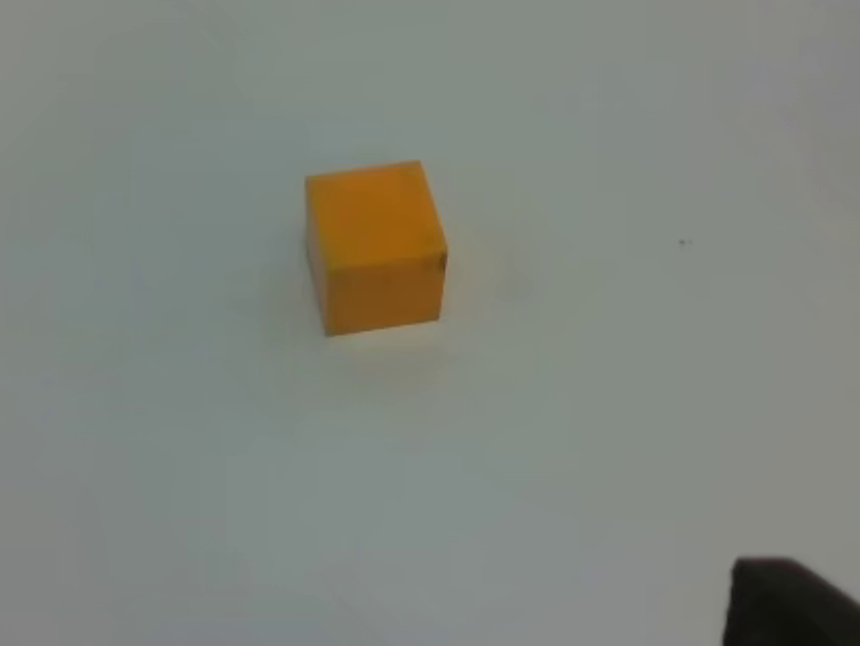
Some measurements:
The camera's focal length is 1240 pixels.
The fingertips would draw level with the orange cube at pixel (x=376, y=246) after a forward move of 27.5 centimetres.
The lateral offset of the orange cube at pixel (x=376, y=246) from the gripper fingertips is 1.3 centimetres right.
